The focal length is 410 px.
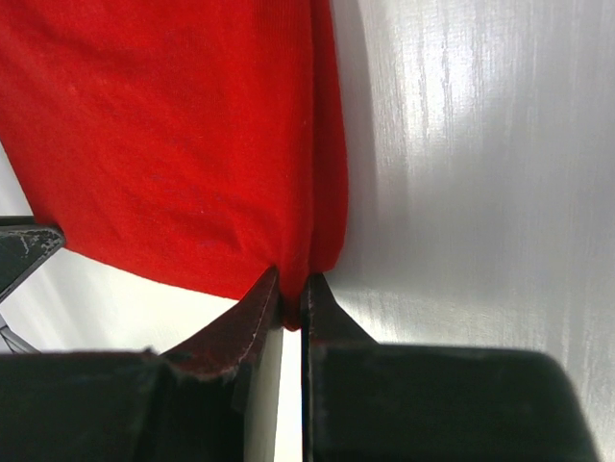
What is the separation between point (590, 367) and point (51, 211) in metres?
0.279

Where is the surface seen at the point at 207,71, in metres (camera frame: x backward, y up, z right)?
(-0.131, 0.051, -0.032)

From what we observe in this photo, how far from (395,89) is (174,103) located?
0.083m

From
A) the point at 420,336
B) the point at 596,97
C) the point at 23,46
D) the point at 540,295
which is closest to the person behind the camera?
the point at 596,97

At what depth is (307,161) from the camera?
11.9 cm

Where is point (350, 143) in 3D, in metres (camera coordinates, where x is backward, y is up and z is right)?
(-0.118, 0.025, 0.012)

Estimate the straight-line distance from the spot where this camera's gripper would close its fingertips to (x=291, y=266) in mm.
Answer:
14

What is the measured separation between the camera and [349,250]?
13.7cm

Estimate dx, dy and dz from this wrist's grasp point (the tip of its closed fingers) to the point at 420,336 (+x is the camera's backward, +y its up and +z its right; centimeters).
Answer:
(1.4, -1.7, 4.4)

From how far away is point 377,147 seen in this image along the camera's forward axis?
0.374 ft

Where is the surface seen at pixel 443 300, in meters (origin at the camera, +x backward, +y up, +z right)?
(-0.124, -0.021, 0.041)

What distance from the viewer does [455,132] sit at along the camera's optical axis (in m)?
0.099

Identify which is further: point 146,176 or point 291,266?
point 146,176

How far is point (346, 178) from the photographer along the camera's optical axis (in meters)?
0.123

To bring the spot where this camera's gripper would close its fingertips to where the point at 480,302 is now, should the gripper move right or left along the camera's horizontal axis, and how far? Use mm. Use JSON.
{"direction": "right", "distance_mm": 56}

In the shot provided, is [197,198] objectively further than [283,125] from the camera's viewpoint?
Yes

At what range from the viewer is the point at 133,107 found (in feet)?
0.524

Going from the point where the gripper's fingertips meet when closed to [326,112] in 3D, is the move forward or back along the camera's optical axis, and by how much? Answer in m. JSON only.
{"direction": "back", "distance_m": 0.034}

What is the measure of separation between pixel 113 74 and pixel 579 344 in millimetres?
178

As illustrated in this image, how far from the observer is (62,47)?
16.9cm

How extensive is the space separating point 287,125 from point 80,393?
96mm

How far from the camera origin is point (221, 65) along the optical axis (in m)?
0.126

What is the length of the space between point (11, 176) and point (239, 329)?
0.981 feet

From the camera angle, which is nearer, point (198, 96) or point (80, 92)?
point (198, 96)

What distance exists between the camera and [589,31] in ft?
0.251

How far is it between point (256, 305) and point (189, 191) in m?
0.076

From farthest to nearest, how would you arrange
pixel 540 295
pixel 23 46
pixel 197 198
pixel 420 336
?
pixel 23 46, pixel 197 198, pixel 420 336, pixel 540 295
